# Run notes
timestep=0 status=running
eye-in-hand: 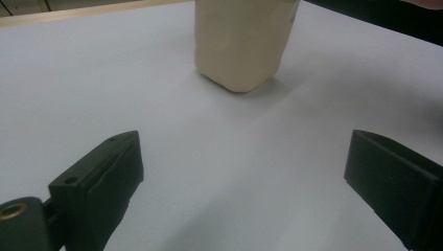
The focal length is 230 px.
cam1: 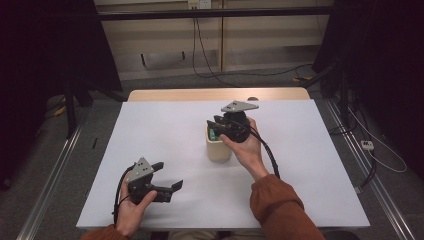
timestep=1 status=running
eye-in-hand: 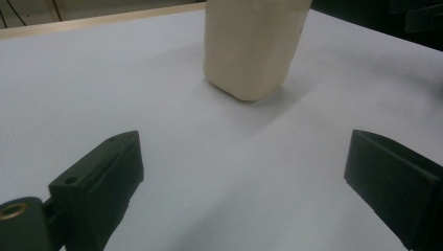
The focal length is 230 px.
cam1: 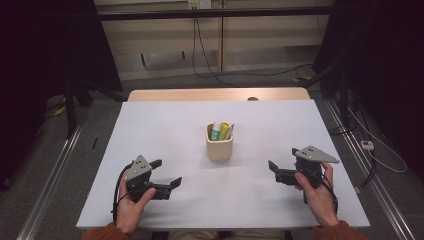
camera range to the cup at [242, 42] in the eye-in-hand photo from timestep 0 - 8 in
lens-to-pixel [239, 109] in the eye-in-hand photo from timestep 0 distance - 9 in
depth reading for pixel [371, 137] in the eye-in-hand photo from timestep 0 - 3 in
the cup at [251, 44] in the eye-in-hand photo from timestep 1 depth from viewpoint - 8 in
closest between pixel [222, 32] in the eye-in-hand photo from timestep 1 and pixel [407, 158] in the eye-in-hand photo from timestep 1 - pixel [407, 158] in the eye-in-hand photo from timestep 1
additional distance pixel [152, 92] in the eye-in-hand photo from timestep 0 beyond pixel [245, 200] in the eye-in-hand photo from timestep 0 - 3 in
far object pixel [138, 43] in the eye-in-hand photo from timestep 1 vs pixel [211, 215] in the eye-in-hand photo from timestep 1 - pixel [138, 43] in the eye-in-hand photo from timestep 1
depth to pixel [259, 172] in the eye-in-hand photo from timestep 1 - 7 in
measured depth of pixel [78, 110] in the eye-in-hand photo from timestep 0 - 8 in
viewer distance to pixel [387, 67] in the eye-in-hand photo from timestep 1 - 14 in
